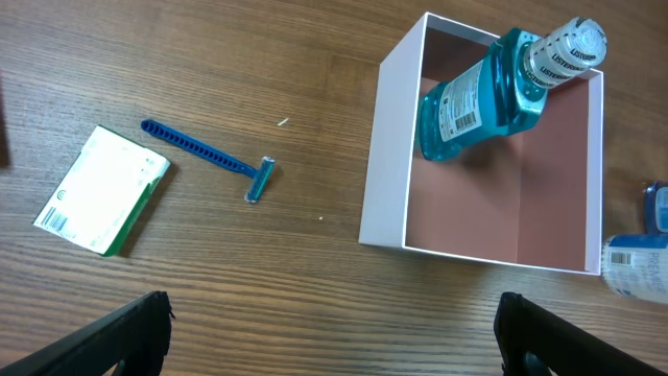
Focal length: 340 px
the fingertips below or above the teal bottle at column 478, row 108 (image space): Below.
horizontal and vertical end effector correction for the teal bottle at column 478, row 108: Right: 11 centimetres / up: 1 centimetre.
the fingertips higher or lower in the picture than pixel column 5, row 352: Higher.
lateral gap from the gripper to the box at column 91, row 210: Left: 18 centimetres.
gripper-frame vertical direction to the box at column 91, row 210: It's down in the gripper's frame.
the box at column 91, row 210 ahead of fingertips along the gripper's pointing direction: 15 centimetres.
